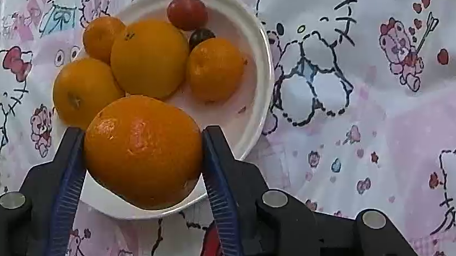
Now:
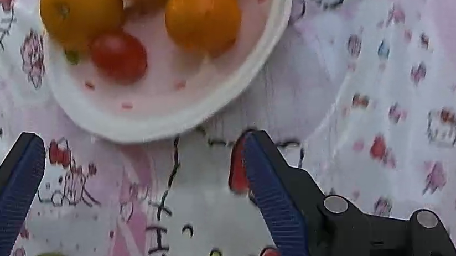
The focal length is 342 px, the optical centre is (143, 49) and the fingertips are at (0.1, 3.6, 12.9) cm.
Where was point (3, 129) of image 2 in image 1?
[8, 187]
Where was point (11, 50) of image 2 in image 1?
[22, 118]
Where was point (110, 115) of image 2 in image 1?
[106, 192]
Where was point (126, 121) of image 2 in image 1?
[119, 199]
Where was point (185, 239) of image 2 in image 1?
out of view
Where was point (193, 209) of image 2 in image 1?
out of view
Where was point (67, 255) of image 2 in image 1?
out of view
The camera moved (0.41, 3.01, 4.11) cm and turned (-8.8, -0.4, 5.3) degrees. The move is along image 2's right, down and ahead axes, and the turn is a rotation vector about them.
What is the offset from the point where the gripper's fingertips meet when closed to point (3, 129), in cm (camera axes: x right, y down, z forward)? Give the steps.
Same point in image 1: (8, 187)
Lens distortion: too large to triangulate
Depth: about 28.7 cm
Right of the camera: about -12.8 cm
Down from the camera: about 7.2 cm
Offset = (right, down, depth) - fingertips = (-12.8, 7.2, 28.7) - (0.1, 3.6, 12.9) = (-12.9, 3.6, 15.8) cm
Is that point where the fingertips would close? no
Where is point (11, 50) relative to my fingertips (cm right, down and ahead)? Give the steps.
Same point in image 1: (22, 118)
Lens distortion: too large to triangulate
Depth: about 30.7 cm
Right of the camera: about -12.5 cm
Down from the camera: about 0.0 cm
Offset = (right, down, depth) - fingertips = (-12.5, 0.0, 30.7) - (0.1, 3.6, 12.9) = (-12.6, -3.6, 17.8) cm
Is that point where the fingertips would close? no
